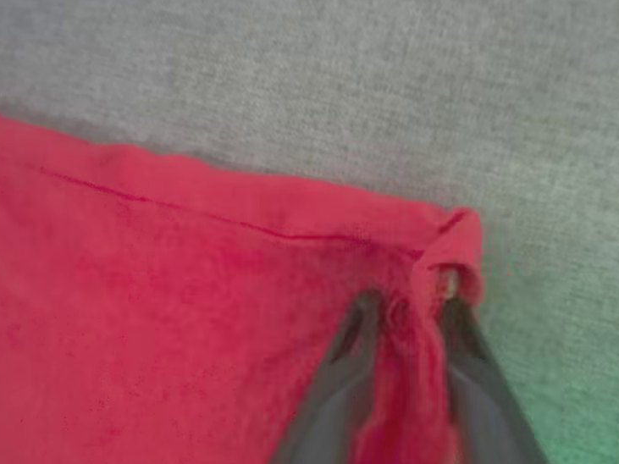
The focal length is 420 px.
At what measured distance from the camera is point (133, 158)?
0.360 feet

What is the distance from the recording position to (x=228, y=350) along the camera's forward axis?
4.03 inches

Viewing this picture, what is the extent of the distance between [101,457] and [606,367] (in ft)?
0.397

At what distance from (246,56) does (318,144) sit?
31 millimetres

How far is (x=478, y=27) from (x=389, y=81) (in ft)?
0.084

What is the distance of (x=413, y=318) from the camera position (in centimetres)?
8.6

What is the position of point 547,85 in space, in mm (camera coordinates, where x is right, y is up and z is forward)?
(56, 35, 89)

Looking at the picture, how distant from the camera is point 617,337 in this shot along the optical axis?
3.23 inches

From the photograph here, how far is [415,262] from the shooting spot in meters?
0.088

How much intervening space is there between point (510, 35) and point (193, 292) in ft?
0.321

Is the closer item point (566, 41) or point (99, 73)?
point (566, 41)

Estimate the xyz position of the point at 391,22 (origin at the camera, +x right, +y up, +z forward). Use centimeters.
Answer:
(2.0, 5.2, 10.1)

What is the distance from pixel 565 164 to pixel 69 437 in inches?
5.34

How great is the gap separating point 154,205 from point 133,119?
0.088 ft

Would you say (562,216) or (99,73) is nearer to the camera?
(562,216)

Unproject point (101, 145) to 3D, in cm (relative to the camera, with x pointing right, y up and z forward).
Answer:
(-5.1, 2.1, 11.4)

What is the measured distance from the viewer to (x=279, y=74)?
10.8cm

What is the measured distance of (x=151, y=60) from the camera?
0.391ft

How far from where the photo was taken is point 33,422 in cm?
11.5

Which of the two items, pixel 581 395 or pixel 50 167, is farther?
pixel 50 167

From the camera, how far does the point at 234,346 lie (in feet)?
0.335
